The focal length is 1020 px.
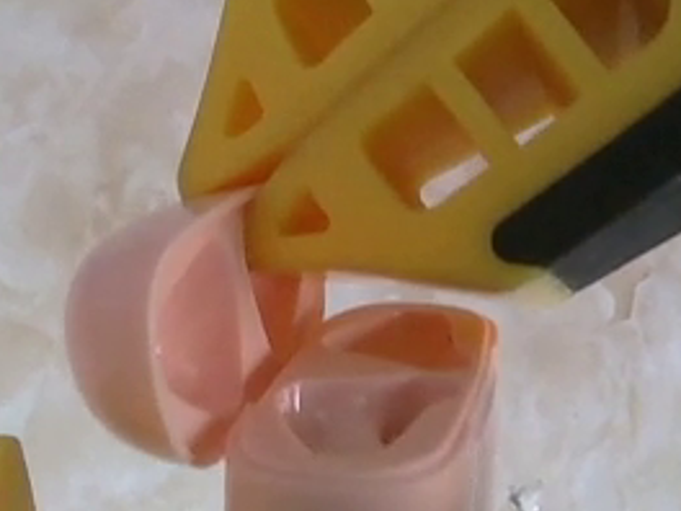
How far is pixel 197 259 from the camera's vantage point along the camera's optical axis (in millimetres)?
94

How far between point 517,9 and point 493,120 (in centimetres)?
1.0

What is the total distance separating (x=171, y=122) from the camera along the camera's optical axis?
0.348 metres

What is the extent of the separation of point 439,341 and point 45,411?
9.18 inches

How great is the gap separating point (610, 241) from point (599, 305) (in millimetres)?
344

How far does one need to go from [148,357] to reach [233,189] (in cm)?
2.4

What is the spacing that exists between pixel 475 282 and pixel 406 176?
0.015 metres

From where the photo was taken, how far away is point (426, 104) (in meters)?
0.096

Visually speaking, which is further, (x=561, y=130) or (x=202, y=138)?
(x=202, y=138)

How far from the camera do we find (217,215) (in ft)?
0.325

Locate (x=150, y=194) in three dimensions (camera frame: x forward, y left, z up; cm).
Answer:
(33.9, 6.2, 2.1)

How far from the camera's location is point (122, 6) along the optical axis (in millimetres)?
349

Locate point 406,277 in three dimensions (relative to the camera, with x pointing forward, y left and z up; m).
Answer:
(0.097, -0.006, -0.002)

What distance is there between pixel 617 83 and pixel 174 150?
0.902 ft

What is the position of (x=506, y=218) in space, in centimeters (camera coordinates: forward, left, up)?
(9.1, -1.5, 0.3)

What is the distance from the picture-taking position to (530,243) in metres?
0.090

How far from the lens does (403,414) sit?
0.302 feet

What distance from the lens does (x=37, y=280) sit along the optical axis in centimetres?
31.5

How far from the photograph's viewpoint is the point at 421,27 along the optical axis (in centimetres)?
9.4
